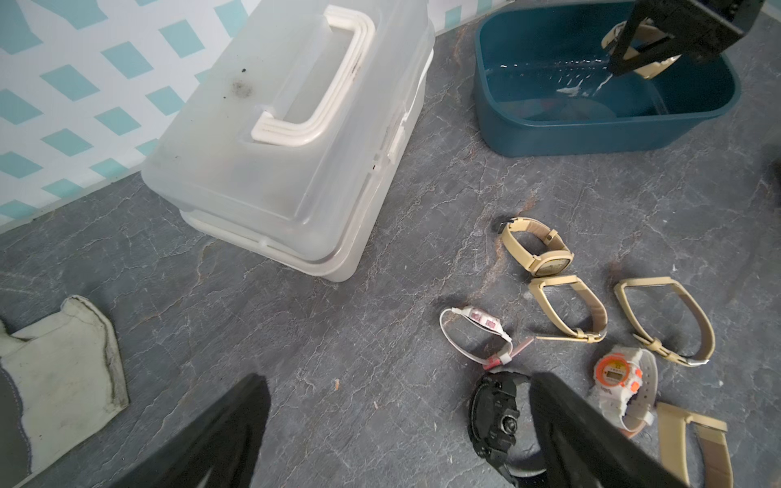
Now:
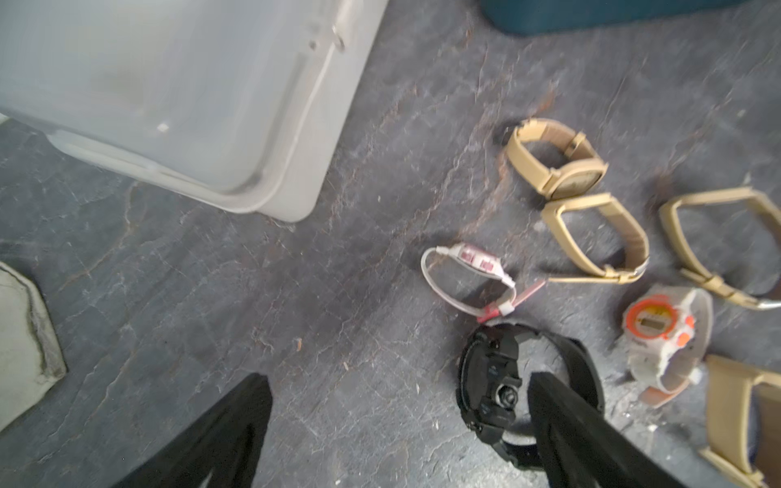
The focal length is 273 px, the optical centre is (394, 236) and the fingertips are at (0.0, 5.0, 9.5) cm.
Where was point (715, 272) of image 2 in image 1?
[656, 337]
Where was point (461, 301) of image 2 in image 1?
[470, 352]
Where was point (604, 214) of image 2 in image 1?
[575, 289]
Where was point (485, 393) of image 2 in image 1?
[492, 423]
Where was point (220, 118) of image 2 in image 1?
[326, 217]
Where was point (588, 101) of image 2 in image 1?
[558, 205]
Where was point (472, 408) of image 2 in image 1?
[481, 438]
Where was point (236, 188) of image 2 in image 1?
[319, 259]
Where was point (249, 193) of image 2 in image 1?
[326, 263]
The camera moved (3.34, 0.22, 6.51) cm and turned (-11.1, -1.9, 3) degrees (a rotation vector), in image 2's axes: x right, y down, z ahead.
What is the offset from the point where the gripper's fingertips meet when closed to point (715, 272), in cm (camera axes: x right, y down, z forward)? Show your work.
Same point in image 1: (656, 337)
Lens distortion: small
Without the rotation = (656, 337) rotated by (11.1, 1.9, -3) degrees = (665, 269)
Parallax in x = 665 - 715 = -50 px
Pixels from centre = 665 - 394 = 271 px
Depth = (focal length * move right - pixels from centre * move ahead) / parallax = (273 * 3.34 - 271 * 6.51) / (-50) = (911.82 - 1764.21) / (-50) = -852.39 / (-50) = 17.0 cm
Right of the camera ≈ 20.1 cm
Down from the camera ≈ 2.1 cm
From the fingertips = (right, down, depth) - fingertips = (20.1, 2.1, 17.0) - (0.0, 5.0, 9.5) = (20.1, -2.9, 7.5) cm
Between the fingers? no
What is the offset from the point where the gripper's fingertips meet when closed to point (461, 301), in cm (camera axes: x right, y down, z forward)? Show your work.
Same point in image 1: (470, 352)
Lens distortion: small
Without the rotation = (470, 352) rotated by (11.1, 1.9, -3) degrees = (479, 290)
Parallax in x = 479 - 461 = 18 px
Pixels from centre = 479 - 394 = 85 px
Depth = (focal length * move right - pixels from centre * move ahead) / parallax = (273 * 3.34 - 85 * 6.51) / 18 = (911.82 - 553.35) / 18 = 358.47 / 18 = 19.9 cm
Right of the camera ≈ 4.9 cm
Down from the camera ≈ 4.4 cm
From the fingertips = (right, down, depth) - fingertips = (4.9, 4.4, 19.9) - (0.0, 5.0, 9.5) = (4.9, -0.6, 10.4) cm
Between the fingers? no
